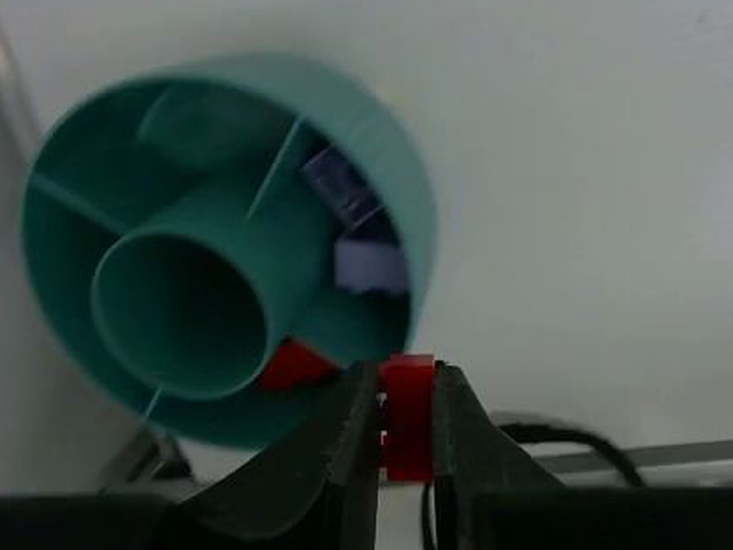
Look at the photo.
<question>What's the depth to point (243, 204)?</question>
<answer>The depth is 24.5 centimetres.</answer>
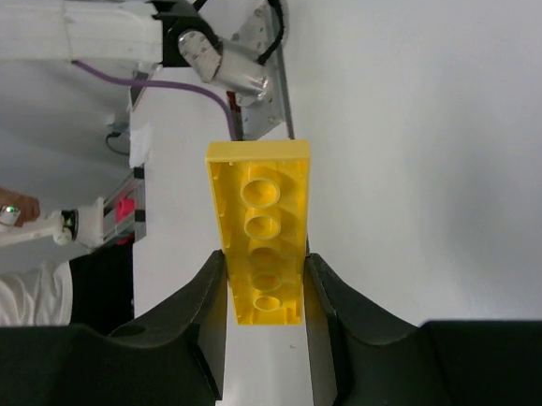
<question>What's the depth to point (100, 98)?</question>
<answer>The depth is 119.0 centimetres.</answer>
